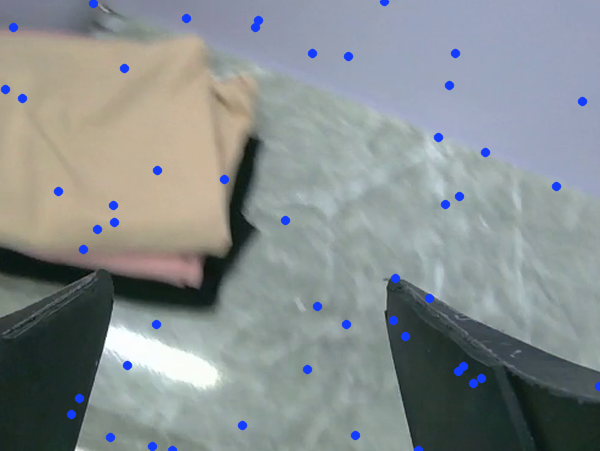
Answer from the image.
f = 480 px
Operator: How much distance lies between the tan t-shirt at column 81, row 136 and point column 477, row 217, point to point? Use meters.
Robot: 0.448
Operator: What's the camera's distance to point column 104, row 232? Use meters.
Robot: 0.385
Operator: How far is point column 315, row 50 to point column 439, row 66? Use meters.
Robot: 0.143
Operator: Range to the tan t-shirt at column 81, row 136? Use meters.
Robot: 0.400
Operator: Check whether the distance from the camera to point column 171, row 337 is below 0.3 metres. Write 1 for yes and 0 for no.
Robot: 0
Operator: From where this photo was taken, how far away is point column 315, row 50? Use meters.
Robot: 0.563
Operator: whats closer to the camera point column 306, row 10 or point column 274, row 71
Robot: point column 306, row 10
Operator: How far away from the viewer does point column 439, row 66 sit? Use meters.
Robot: 0.529
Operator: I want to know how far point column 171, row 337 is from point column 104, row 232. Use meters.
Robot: 0.131
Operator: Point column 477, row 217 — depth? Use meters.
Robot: 0.585
